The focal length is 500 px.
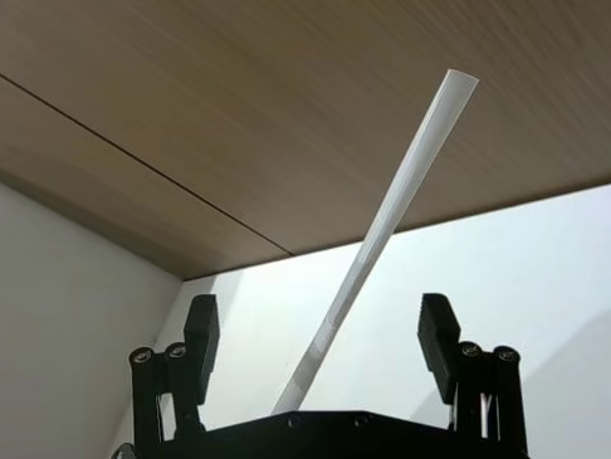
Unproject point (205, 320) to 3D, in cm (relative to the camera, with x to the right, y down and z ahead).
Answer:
(-3.2, 2.8, 15.7)

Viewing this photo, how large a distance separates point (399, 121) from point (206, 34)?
15.8 centimetres

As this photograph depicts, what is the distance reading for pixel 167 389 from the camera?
14.4 cm

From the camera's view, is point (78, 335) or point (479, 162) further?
point (78, 335)

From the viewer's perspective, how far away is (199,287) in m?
0.885

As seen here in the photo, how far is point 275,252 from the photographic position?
2.235 feet

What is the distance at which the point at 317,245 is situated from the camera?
0.627 meters

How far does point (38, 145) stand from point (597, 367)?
617 millimetres

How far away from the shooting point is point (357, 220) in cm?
54.0

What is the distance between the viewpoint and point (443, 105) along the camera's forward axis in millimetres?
139

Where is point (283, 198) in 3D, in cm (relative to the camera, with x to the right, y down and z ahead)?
(-2.4, -3.5, 53.9)

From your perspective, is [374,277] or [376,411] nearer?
[376,411]

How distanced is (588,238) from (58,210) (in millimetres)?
755

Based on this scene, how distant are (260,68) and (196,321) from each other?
25.9 centimetres

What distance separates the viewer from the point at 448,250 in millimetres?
462

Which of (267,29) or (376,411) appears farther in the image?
(376,411)

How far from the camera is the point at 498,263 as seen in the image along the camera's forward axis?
0.410 meters

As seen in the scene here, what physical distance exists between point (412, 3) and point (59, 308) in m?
0.755

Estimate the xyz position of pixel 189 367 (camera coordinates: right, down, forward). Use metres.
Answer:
(-0.034, 0.040, 0.146)

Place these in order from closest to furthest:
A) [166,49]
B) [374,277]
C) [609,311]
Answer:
[609,311], [166,49], [374,277]

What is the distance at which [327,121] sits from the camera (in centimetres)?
40.2

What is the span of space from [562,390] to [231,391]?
422mm

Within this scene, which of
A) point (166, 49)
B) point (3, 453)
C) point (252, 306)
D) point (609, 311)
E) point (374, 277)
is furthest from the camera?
point (3, 453)
